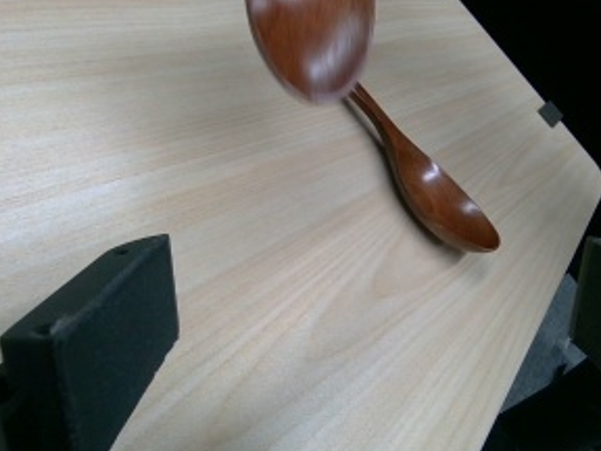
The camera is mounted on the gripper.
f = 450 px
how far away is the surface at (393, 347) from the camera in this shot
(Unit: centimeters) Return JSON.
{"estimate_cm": 16.5}
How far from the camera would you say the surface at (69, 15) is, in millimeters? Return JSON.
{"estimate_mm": 167}
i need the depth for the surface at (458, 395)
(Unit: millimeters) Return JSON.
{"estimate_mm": 169}
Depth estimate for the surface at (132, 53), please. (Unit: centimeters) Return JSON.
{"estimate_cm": 17.3}
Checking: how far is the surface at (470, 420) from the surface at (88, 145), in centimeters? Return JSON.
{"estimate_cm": 16.4}
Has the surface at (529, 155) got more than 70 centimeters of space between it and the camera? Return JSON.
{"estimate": false}
